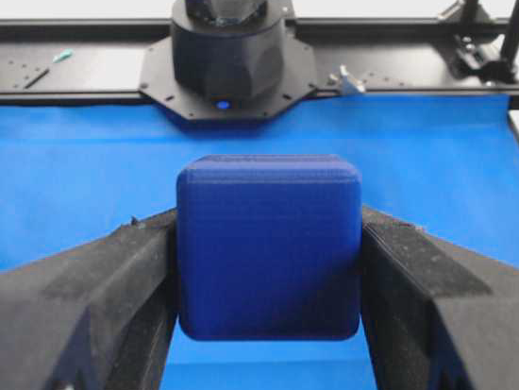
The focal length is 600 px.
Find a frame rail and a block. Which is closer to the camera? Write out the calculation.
Frame rail: at (65, 29), depth ≈ 76.0 cm
Block: at (269, 246), depth ≈ 15.1 cm
Comparison: 15.1 < 76.0
Closer: block
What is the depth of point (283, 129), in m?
0.628
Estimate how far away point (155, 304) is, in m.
0.140
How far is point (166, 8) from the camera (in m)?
0.836
